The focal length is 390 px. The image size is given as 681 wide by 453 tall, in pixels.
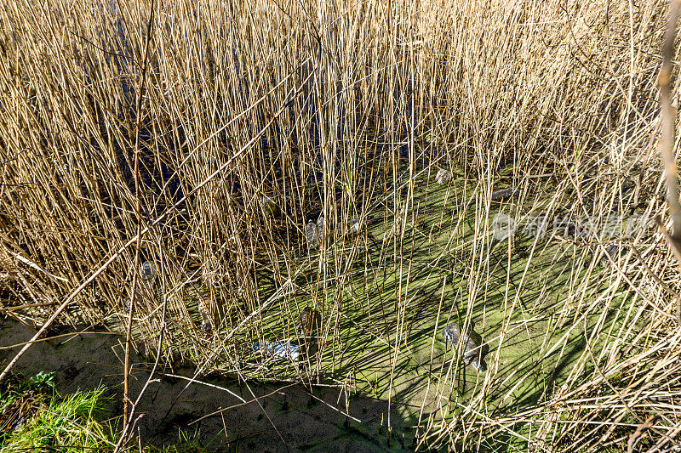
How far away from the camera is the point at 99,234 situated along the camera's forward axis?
1.79 metres

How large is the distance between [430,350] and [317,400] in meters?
0.51

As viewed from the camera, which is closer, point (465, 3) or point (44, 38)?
point (44, 38)

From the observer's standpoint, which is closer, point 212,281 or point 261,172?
point 212,281

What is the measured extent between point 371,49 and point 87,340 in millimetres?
2459

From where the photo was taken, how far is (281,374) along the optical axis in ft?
5.40

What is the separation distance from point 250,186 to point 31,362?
1306 millimetres

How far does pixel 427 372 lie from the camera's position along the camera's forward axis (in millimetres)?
1601

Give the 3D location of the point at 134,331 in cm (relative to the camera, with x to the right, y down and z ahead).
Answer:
(-95, 48, 181)

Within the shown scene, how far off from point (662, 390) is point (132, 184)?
111 inches

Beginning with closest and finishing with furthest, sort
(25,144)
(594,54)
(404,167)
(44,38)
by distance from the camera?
1. (44,38)
2. (25,144)
3. (594,54)
4. (404,167)

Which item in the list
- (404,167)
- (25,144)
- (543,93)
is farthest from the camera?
(404,167)

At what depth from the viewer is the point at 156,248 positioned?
1437 millimetres

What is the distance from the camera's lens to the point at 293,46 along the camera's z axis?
6.16ft

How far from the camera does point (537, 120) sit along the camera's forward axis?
227cm

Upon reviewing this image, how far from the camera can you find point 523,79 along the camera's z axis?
2.20 metres

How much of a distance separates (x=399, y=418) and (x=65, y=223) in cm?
160

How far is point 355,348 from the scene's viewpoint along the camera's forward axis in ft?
5.68

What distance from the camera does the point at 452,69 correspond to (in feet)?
8.51

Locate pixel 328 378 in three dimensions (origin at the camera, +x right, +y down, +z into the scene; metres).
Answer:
(-0.05, 0.63, 1.61)

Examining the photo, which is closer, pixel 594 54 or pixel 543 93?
pixel 594 54

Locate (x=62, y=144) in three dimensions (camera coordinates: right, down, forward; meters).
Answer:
(-1.10, -0.32, 1.55)

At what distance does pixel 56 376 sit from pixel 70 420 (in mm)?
421
